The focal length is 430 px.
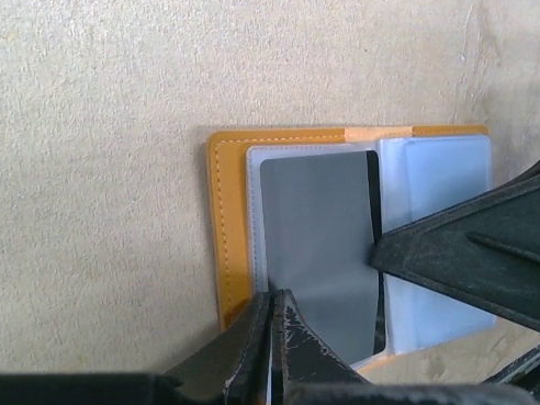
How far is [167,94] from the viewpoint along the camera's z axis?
13.8 centimetres

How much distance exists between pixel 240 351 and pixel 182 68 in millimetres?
93

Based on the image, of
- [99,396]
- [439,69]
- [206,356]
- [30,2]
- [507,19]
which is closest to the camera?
[99,396]

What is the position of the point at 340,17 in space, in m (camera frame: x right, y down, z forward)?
(0.029, -0.074, 0.174)

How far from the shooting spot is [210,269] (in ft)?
0.475

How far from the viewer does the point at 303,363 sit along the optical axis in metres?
0.081

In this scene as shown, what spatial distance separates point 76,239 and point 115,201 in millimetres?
15

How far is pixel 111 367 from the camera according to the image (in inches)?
5.05

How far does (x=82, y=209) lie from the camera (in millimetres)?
125

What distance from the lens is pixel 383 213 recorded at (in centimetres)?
17.4

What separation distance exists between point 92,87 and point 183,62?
0.030 m

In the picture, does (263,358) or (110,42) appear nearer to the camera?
(263,358)

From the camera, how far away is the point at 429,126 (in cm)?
19.7

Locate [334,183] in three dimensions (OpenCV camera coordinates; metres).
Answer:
(0.024, -0.007, 0.162)

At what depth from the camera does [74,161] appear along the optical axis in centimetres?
12.4

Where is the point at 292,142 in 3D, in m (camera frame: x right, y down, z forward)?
(0.008, -0.022, 0.155)

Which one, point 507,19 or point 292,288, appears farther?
point 507,19

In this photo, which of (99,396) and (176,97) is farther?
(176,97)

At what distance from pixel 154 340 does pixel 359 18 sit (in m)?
0.148

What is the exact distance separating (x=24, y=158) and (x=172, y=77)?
4.9cm

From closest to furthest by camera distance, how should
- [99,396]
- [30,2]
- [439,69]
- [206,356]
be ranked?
1. [99,396]
2. [206,356]
3. [30,2]
4. [439,69]

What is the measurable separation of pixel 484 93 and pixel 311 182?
13.2cm

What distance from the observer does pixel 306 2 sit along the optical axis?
0.166 meters
